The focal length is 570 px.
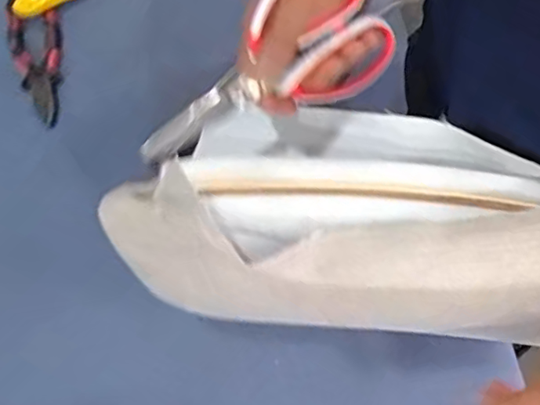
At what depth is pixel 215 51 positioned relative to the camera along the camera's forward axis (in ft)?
2.374

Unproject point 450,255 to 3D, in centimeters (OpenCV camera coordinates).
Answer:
(11.8, 3.5, 35.7)

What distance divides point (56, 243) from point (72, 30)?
0.236 metres

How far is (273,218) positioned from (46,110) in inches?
14.69

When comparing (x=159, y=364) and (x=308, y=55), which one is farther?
(x=159, y=364)

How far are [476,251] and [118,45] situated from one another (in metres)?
0.501

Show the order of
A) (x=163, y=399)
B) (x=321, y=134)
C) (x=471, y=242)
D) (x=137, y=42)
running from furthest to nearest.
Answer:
(x=137, y=42) > (x=163, y=399) > (x=321, y=134) > (x=471, y=242)

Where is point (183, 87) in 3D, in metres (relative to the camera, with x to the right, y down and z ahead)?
(-0.093, -0.137, 0.714)

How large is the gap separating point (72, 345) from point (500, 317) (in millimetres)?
446

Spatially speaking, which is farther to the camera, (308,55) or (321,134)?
(321,134)

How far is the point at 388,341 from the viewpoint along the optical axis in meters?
0.579

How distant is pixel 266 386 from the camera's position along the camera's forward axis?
0.599 meters

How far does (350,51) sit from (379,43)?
0.080 feet

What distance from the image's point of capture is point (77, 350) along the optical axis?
66.4cm

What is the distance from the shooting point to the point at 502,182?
37.5 cm

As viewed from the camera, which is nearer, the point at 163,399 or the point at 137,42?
the point at 163,399

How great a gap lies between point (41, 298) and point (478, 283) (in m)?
0.482

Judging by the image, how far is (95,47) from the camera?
696 millimetres

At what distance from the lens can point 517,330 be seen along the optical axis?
1.517 feet

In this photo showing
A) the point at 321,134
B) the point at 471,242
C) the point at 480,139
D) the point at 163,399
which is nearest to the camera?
the point at 471,242

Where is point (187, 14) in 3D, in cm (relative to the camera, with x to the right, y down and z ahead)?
(-9.0, -22.5, 71.7)

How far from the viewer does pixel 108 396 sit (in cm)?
64.7

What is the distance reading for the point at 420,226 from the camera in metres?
0.365
